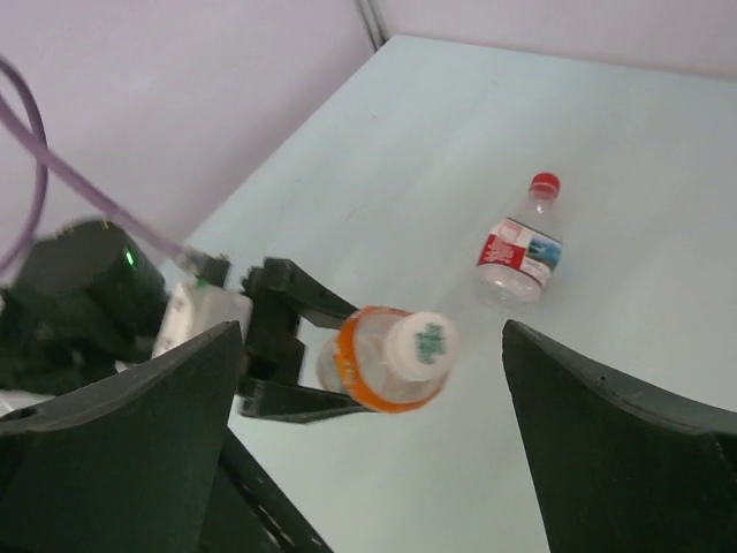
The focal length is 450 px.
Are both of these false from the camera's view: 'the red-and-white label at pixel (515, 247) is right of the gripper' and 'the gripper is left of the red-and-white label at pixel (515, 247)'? no
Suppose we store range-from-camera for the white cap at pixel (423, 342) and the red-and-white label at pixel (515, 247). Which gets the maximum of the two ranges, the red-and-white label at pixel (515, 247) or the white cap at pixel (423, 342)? the red-and-white label
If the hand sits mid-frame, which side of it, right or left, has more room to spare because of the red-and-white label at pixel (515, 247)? left
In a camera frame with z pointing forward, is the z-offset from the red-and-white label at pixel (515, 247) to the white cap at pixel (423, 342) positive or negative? negative
